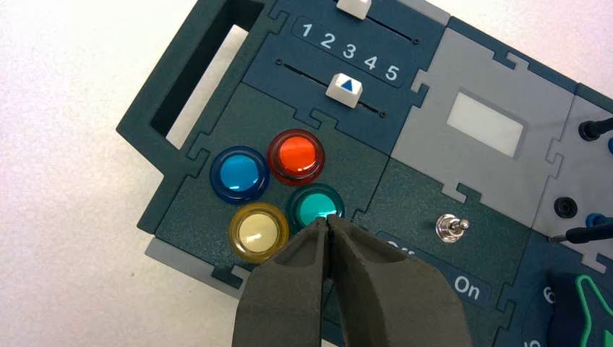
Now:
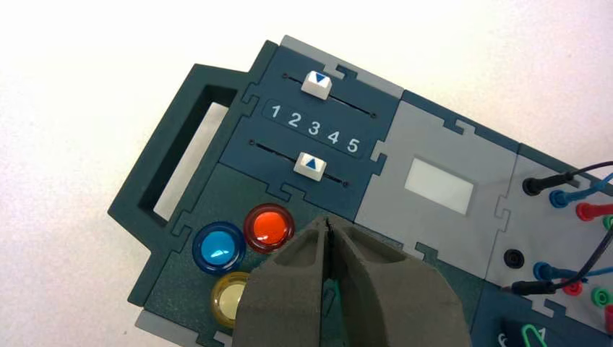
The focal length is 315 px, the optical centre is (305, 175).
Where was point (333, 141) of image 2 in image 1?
[370, 66]
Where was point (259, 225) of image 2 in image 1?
[285, 153]
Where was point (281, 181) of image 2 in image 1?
[311, 107]
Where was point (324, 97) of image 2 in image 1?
[362, 17]
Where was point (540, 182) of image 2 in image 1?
[599, 124]
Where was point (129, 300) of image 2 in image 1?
[139, 226]
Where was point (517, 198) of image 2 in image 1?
[573, 143]
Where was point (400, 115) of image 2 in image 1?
[445, 43]
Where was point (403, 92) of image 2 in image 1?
[450, 18]
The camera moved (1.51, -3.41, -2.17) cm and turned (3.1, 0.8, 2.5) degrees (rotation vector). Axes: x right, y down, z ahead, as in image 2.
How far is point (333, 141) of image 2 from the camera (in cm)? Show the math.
Match in image 1: (370, 66)
Lens distortion: small
Without the rotation = (370, 66) rotated by (-3.1, -0.8, -2.5) degrees = (360, 82)
Shift in y = 82 − 141 = -59 px
Pixels from centre = 82 − 175 = -93 px
Depth = (focal length × move down − pixels from centre × move ahead) ÷ shift = (315 × (-3.41) − (-93) × (-2.17)) ÷ (-59) = (-1074.15 − 201.81) ÷ (-59) = -1275.96 ÷ (-59) = 21.6 cm
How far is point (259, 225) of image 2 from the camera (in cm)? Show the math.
Match in image 1: (285, 153)
Lens distortion: small
Without the rotation = (285, 153) rotated by (-3.1, -0.8, -2.5) degrees = (280, 171)
Shift in y = 171 − 225 = -54 px
Pixels from centre = 171 − 175 = -4 px
Depth = (focal length × move down − pixels from centre × move ahead) ÷ shift = (315 × (-3.41) − (-4) × (-2.17)) ÷ (-54) = (-1074.15 − 8.68) ÷ (-54) = -1082.83 ÷ (-54) = 20.1 cm
